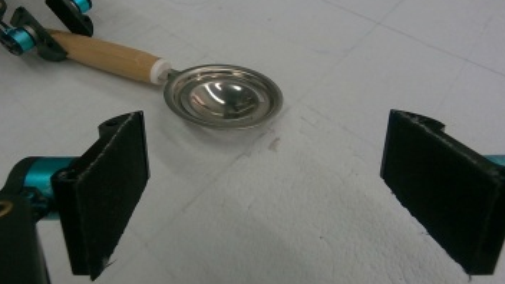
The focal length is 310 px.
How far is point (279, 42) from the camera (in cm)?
25.2
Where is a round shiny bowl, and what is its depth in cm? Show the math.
Location: (223, 96)
Edge pixels: (165, 96), (281, 96)
Apparent size = 281 - 165 = 116 px
Real size ~ 7.2 cm
Depth = focal length * real size / apparent size = 310 * 7.2 / 116 = 19.2 cm
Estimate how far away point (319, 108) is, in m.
0.21
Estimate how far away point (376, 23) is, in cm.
27.2
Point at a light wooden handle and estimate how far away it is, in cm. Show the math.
Location: (112, 58)
Edge pixels: (104, 69), (111, 43)
Apparent size = sqrt((111 - 104)**2 + (69 - 43)**2) = 27 px
Real size ~ 1.9 cm
Depth = focal length * real size / apparent size = 310 * 1.9 / 27 = 21.8 cm
